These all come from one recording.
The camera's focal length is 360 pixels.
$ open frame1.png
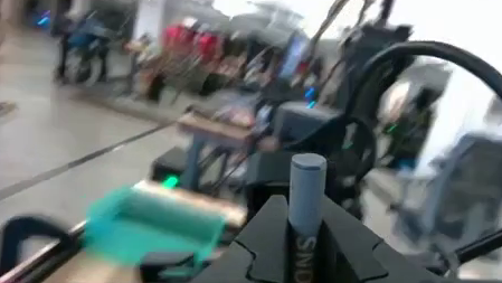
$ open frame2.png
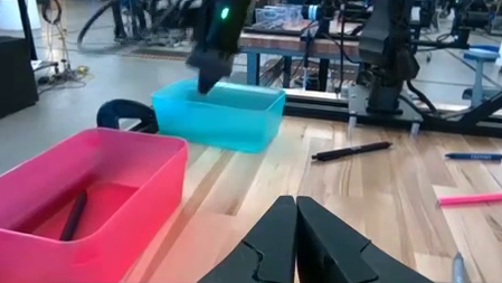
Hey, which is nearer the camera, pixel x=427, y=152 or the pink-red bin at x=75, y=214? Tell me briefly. The pink-red bin at x=75, y=214 is closest.
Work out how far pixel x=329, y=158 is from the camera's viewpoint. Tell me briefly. The camera is 0.51 meters from pixel x=329, y=158.
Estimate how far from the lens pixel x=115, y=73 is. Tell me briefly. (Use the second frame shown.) About 4.22 meters.
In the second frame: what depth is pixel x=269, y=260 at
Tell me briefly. Roughly 0.07 meters.
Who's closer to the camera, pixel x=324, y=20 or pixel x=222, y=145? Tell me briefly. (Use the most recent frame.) That's pixel x=222, y=145.
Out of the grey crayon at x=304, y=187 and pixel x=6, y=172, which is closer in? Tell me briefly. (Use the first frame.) The grey crayon at x=304, y=187 is in front.
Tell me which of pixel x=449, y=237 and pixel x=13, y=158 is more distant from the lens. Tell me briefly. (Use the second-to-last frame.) That's pixel x=13, y=158.
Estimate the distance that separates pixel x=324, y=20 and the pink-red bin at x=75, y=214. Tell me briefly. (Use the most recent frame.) Around 1.48 meters, point to point.
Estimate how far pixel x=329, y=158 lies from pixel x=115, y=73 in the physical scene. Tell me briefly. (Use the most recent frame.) Somewhere around 4.14 meters.
